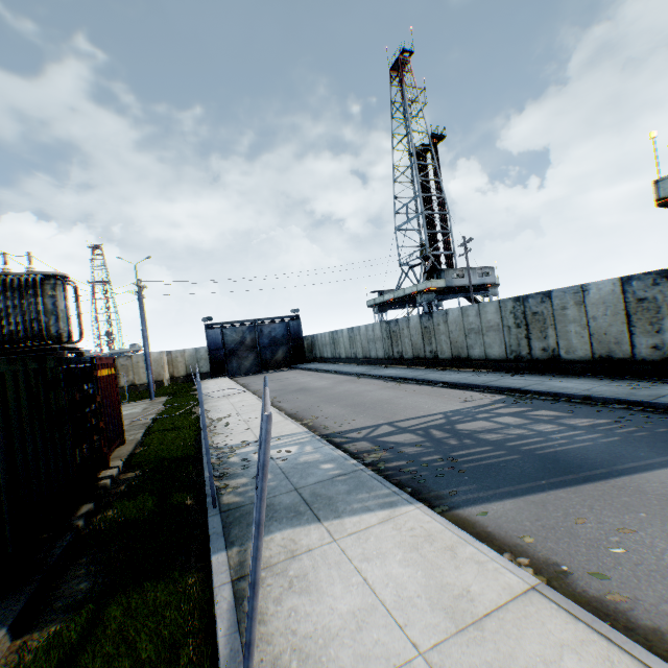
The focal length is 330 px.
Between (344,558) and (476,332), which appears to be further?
(476,332)

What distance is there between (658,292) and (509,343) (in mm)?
5732

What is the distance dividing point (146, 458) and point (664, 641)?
10323mm

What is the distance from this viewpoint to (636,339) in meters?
11.1

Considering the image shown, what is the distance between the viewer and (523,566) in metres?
3.80

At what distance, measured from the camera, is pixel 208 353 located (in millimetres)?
37000

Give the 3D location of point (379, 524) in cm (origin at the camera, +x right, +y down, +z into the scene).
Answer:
(63, 266, 466)

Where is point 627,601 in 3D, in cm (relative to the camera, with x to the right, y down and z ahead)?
(280, 255, 318)

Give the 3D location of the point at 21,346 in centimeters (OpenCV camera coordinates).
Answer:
(-1108, 43, 1184)

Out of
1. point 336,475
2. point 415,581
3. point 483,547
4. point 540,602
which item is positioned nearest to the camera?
point 540,602

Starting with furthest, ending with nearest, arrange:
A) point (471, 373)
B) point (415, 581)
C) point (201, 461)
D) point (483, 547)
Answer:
point (471, 373)
point (201, 461)
point (483, 547)
point (415, 581)

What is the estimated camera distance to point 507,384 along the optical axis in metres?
12.8

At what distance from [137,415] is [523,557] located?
724 inches

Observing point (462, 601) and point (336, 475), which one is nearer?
point (462, 601)

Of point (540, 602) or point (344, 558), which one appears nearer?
point (540, 602)

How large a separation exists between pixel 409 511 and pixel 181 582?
3.12 m

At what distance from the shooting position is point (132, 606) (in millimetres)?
3609

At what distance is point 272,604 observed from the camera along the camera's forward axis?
347 cm

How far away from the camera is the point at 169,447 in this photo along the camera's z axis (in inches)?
404

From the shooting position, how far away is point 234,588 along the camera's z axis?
3.79m

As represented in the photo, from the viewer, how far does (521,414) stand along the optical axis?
9.46 metres

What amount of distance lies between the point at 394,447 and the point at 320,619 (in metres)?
5.27

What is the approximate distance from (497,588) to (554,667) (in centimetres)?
80
